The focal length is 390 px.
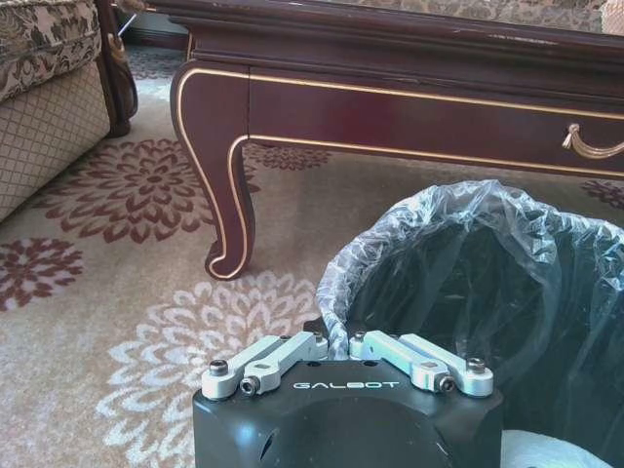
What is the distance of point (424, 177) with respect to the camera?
1.27 metres

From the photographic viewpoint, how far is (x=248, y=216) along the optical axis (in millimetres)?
714

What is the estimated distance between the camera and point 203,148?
24.66 inches

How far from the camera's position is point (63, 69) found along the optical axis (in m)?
0.86

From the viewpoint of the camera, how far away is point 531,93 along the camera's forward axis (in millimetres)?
558

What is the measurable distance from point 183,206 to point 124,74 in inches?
21.61

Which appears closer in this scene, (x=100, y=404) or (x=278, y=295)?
(x=100, y=404)

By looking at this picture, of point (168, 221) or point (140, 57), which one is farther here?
point (140, 57)

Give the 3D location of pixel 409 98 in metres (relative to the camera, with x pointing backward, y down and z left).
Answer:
(-0.567, -0.208, -0.142)

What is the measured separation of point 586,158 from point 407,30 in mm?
376

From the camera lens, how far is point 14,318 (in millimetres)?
662

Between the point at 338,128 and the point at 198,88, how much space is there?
219 millimetres

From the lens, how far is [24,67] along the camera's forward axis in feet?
2.40

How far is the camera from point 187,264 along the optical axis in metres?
0.82

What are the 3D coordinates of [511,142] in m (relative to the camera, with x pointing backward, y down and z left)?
(-0.606, -0.154, -0.313)

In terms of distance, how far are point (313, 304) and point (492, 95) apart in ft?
1.56

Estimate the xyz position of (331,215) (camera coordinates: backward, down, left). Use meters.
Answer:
(-1.025, -0.063, -0.048)

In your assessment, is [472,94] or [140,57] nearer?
[472,94]

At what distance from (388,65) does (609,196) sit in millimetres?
1178

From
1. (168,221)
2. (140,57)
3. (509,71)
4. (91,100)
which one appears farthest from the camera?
(140,57)

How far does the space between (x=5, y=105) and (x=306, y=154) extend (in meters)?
0.81

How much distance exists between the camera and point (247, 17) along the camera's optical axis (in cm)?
48.6

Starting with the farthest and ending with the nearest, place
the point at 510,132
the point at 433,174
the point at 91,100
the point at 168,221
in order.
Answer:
the point at 433,174 > the point at 91,100 > the point at 168,221 > the point at 510,132
